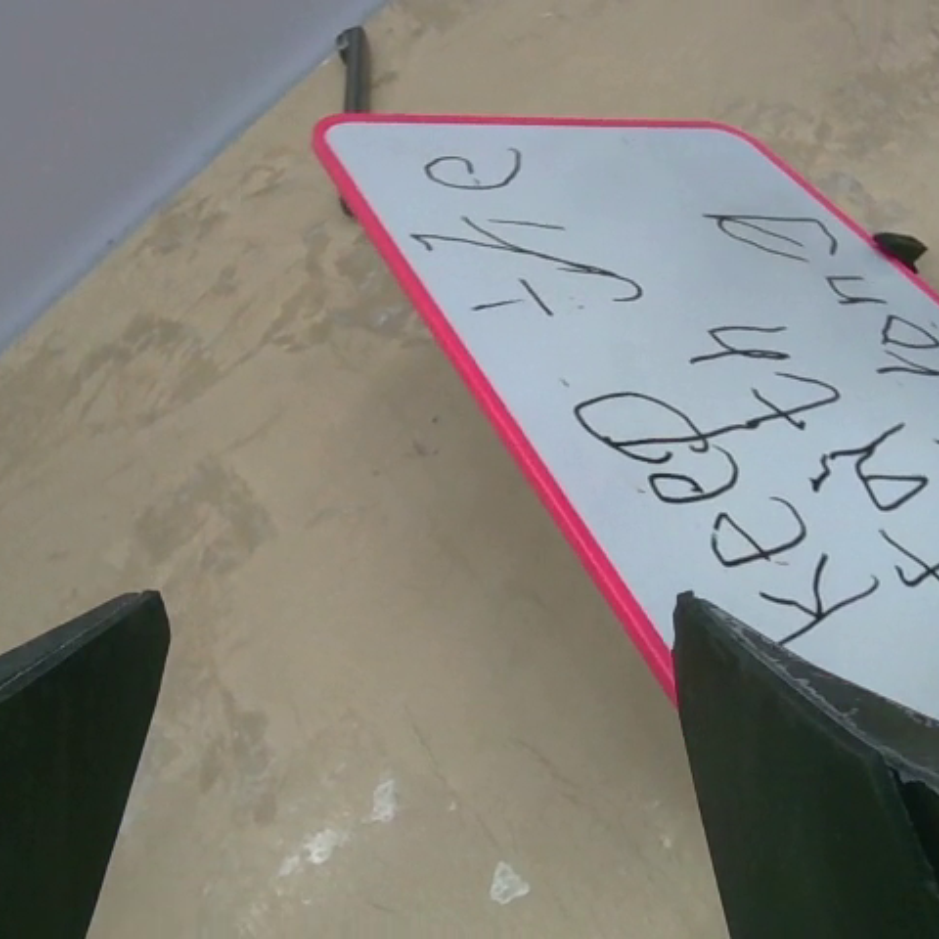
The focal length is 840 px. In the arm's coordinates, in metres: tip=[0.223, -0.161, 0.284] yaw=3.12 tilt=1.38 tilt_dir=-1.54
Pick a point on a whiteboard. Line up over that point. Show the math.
Whiteboard: pixel (799, 454)
Where the gripper would land: (598, 830)
Offset right in the picture ≈ 0.097 m
Offset up in the picture ≈ 0.108 m
Picture right, in the arm's axes = (cos(yaw), sin(yaw)) = (cos(3.12), sin(3.12)) = (-1.000, 0.022)
Picture up, in the arm's axes = (-sin(yaw), cos(yaw)) = (-0.022, -1.000)
Move = offset right × picture right + offset up × picture up = 0.097 × (-1.000, 0.022) + 0.108 × (-0.022, -1.000) = (-0.099, -0.106) m
New position = tip + move = (0.223, -0.161) + (-0.099, -0.106) = (0.124, -0.267) m
Distance to move = √((-0.099)² + (-0.106)²) = 0.145 m
Lined up already (within 0.02 m)? 0.145 ≥ 0.02, so no
